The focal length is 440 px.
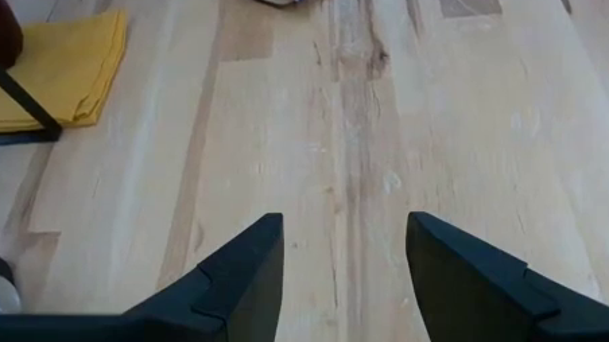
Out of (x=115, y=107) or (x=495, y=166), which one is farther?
(x=115, y=107)

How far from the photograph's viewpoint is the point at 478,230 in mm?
244

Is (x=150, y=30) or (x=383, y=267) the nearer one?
(x=383, y=267)

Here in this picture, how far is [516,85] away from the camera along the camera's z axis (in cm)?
29.2

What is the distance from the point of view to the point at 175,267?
0.840 ft

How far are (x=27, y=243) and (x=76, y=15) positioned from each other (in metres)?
0.229

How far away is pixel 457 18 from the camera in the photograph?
332 mm

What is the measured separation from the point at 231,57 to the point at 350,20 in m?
0.100

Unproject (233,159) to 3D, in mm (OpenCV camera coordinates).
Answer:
(-47, -8, 290)

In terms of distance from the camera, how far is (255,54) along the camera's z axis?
0.339 metres

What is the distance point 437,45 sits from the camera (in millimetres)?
320

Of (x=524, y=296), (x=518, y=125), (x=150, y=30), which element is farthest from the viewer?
(x=150, y=30)

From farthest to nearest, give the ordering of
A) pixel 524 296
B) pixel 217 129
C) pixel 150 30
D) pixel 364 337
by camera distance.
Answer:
pixel 150 30 > pixel 217 129 > pixel 364 337 > pixel 524 296

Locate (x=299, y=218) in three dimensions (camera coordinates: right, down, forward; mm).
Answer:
(-3, 28, 262)

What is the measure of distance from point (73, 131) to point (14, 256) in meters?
0.098

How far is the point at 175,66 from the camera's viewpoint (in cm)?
34.5

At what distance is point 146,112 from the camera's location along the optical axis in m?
0.323

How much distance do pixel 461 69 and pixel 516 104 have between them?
1.77 inches

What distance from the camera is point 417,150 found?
276 millimetres

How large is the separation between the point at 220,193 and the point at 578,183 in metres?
0.213

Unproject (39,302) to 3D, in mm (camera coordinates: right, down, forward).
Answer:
(-157, 78, 255)

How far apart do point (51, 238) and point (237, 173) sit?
12.6cm
